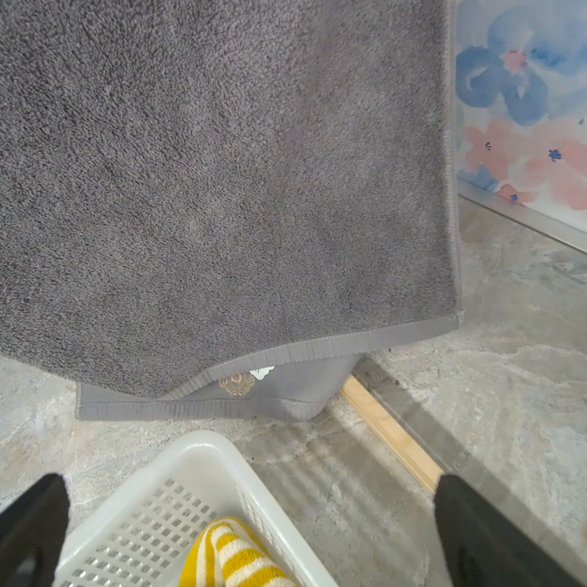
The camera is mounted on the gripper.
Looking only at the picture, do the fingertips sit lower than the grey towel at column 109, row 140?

Yes

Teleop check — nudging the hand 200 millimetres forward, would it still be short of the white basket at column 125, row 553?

No

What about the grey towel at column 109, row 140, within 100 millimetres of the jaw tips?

No

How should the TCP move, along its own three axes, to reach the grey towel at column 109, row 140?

88 millimetres to the left, 52 millimetres up and 171 millimetres forward

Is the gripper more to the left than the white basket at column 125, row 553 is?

No

